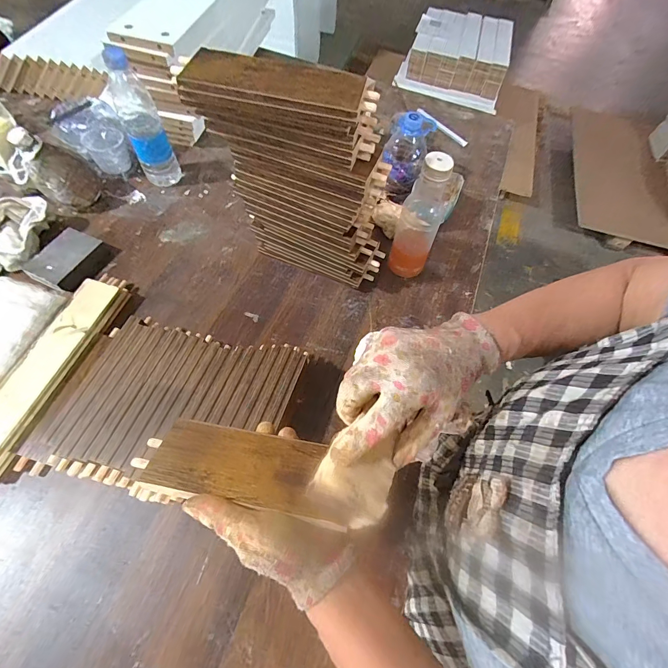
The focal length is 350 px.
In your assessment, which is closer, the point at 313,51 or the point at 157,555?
the point at 157,555

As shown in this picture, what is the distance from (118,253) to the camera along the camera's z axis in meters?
0.610

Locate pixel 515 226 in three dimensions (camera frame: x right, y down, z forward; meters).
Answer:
(0.894, -0.526, 1.710)

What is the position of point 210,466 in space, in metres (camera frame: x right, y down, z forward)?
(-0.105, 0.114, 0.306)

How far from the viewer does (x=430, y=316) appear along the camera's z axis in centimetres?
58.2

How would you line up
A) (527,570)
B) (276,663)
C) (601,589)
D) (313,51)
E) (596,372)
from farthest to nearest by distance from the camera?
(313,51) > (276,663) > (596,372) > (527,570) > (601,589)

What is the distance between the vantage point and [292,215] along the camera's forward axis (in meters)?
0.515

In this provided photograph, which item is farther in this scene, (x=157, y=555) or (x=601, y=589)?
(x=157, y=555)

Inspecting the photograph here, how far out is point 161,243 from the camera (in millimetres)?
631

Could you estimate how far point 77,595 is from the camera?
1.270ft

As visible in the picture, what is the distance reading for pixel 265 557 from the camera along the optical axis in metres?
0.257

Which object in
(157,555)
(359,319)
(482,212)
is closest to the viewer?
(157,555)

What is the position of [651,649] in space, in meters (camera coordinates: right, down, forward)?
(0.133, 0.132, 0.140)

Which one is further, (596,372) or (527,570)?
(596,372)

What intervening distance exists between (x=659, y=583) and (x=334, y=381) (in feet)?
1.305

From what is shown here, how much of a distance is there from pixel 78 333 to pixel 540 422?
567mm

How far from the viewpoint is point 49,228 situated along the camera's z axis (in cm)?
62.4

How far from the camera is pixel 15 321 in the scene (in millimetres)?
485

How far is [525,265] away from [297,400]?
1.545 m

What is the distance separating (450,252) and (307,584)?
572 millimetres

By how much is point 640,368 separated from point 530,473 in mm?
94

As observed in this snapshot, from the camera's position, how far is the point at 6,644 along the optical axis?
365mm

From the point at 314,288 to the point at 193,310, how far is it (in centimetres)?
19.5
